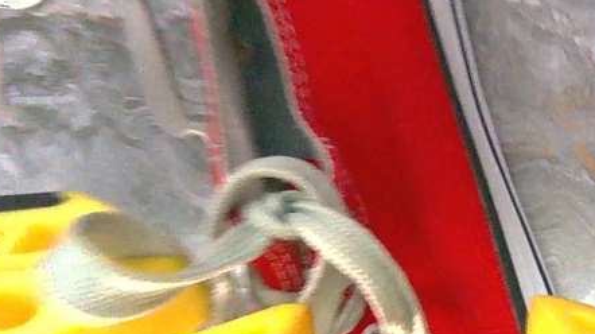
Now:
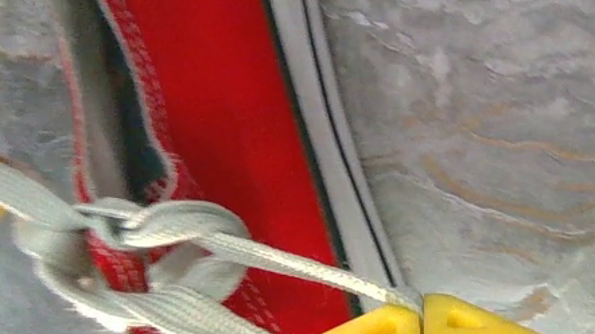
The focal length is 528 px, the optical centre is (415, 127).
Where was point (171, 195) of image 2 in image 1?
[331, 183]
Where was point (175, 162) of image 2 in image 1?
[328, 148]
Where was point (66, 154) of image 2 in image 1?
[156, 122]
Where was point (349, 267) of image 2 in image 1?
[513, 265]
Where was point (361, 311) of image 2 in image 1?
[525, 312]
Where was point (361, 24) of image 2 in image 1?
out of view
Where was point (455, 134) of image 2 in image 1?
out of view
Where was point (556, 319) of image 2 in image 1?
out of view
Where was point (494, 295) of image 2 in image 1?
out of view
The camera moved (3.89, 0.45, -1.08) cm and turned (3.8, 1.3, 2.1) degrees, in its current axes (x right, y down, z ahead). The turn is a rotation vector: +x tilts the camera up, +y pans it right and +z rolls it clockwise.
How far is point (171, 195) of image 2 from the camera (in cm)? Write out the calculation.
Same point in image 1: (331, 183)
Lens distortion: small
Without the rotation = (331, 183) rotated by (-3.8, -1.3, -2.1) degrees = (321, 222)
Disparity in x = 321 - 171 = 150 px
Pixels from centre = 321 - 415 = -94 px
Depth = (focal length · move right - pixels from centre · move ahead) / disparity = (528 · 3.89 - (-94) · (-1.08)) / 150 = (2053.92 - 101.52) / 150 = 1952.4 / 150 = 13.0 cm
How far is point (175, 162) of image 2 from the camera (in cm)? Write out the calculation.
Same point in image 1: (328, 148)
Lens distortion: small
Without the rotation = (328, 148) rotated by (-3.8, -1.3, -2.1) degrees = (317, 187)
Disparity in x = 317 - 175 = 142 px
Pixels from centre = 317 - 415 = -98 px
Depth = (focal length · move right - pixels from centre · move ahead) / disparity = (528 · 3.89 - (-98) · (-1.08)) / 142 = (2053.92 - 105.84) / 142 = 1948.08 / 142 = 13.7 cm
